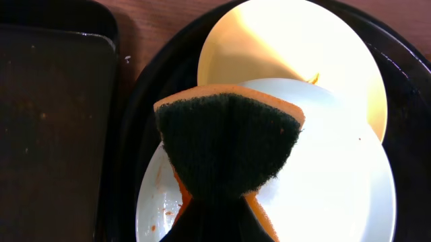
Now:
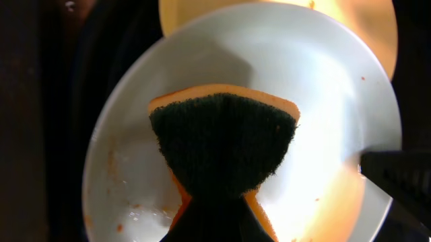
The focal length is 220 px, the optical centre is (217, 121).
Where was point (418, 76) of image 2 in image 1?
[410, 145]
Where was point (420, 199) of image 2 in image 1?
out of view
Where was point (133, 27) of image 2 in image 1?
[174, 80]
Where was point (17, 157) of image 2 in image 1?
[67, 174]
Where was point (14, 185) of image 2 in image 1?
[61, 197]
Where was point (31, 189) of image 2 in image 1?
[73, 202]
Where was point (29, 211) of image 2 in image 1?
[68, 221]
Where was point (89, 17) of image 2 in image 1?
[145, 72]
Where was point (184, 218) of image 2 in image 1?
on the gripper
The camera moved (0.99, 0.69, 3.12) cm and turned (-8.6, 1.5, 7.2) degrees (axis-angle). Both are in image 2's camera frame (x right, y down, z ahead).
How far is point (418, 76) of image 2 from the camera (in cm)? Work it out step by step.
In image 1: (410, 145)
Lens distortion: small
Corrected for the turn = (410, 145) rotated by (8.6, -1.5, -7.2) degrees = (400, 88)
Disparity in x = 400 - 418 = -18 px
Pixels from centre = 400 - 217 = 183 px
Depth = (focal length * move right - pixels from centre * move ahead) / disparity = (220 * 0.99 - 183 * 3.12) / (-18) = (217.8 - 570.96) / (-18) = -353.16 / (-18) = 19.6 cm
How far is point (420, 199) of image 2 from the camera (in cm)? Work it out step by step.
In image 1: out of view, so can't triangulate
Depth: about 12.2 cm
